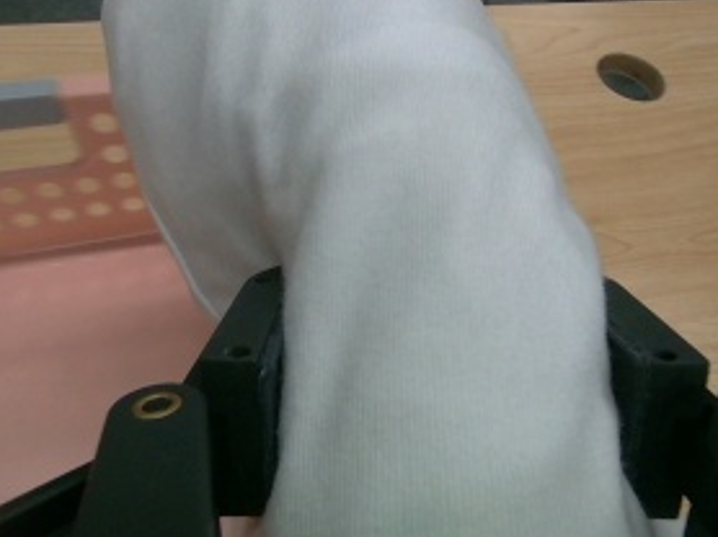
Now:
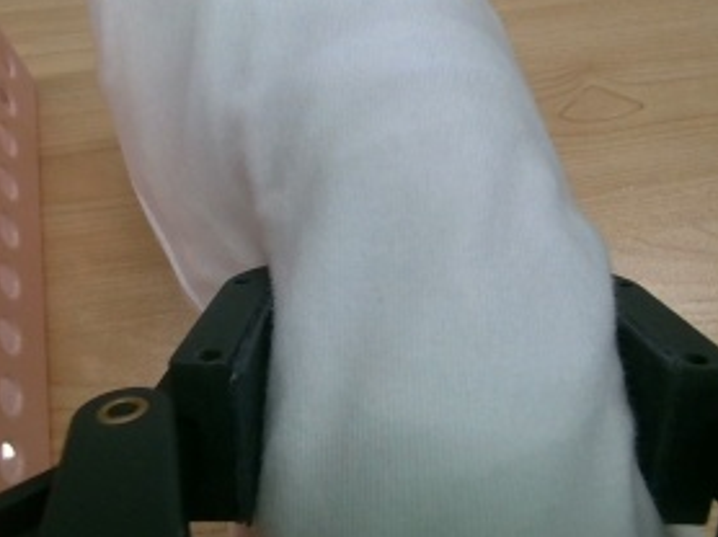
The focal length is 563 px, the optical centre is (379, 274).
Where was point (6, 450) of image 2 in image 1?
hidden
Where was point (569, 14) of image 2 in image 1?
[578, 183]
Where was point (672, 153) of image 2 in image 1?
[652, 279]
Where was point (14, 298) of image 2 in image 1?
hidden
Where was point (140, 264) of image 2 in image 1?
hidden
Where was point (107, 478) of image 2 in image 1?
on the gripper
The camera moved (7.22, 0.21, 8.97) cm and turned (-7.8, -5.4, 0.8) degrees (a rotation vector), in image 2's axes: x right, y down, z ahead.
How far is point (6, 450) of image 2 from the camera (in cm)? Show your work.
Same point in image 1: hidden, so can't triangulate
Estimated depth ≈ 12.4 cm
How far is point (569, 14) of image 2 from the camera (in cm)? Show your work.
Same point in image 1: (578, 183)
Lens distortion: small
Without the rotation = (578, 183) rotated by (7.8, 5.4, -0.8) degrees = (646, 93)
Disparity in y = 93 − 14 = 79 px
Pixels from centre = 93 − 274 = -181 px
Depth = (focal length × move down − pixels from centre × move ahead) / disparity = (563 × 0.21 − (-181) × 8.97) / 79 = (118.23 − (-1623.57)) / 79 = 1741.8 / 79 = 22.0 cm
